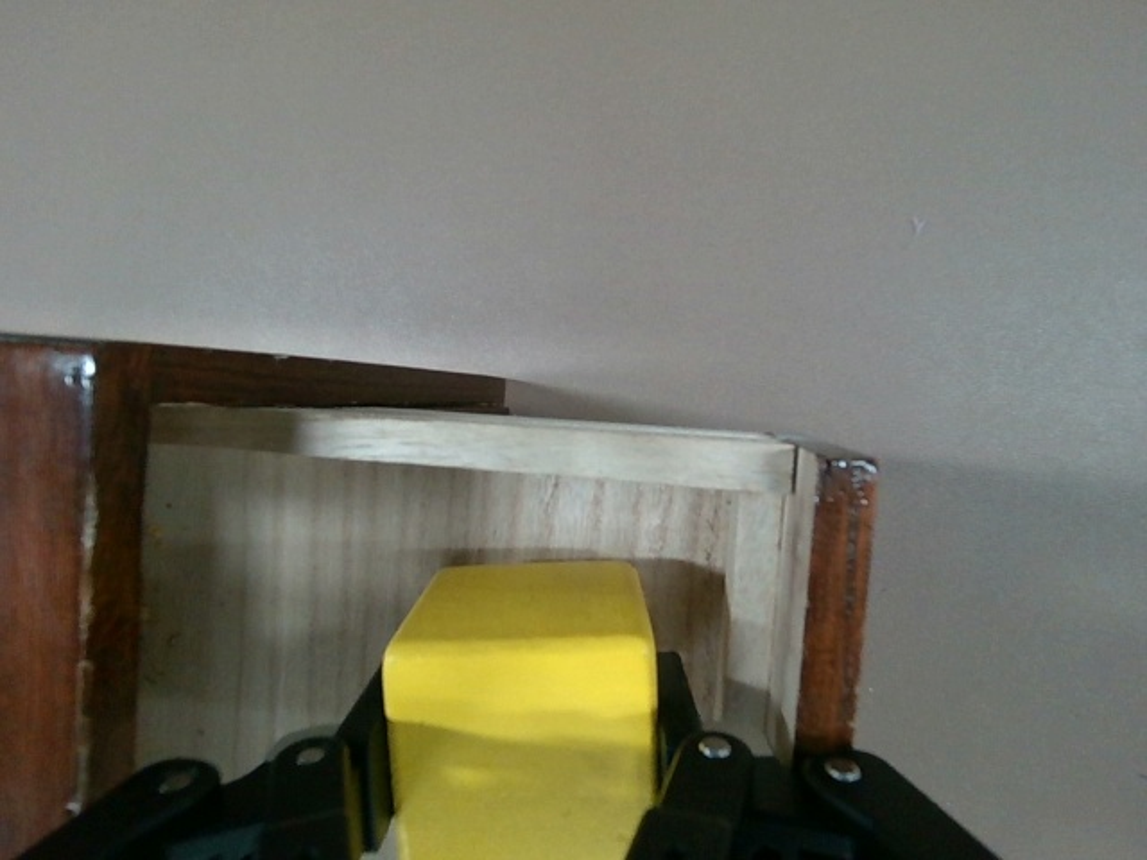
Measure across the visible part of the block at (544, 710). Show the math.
True size ≈ 5.1 cm
Edge pixels: (384, 710), (656, 710)
Size in the image = 656 - 384 = 272 px
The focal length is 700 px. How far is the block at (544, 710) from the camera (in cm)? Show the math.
Depth = focal length · true size / size in the image = 700 · 5.1 / 272 = 13.1 cm
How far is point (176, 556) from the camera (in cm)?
16.7
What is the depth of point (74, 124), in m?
0.383
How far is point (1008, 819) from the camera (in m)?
0.282
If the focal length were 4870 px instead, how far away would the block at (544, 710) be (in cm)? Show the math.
Depth = focal length · true size / size in the image = 4870 · 5.1 / 272 = 91.3 cm
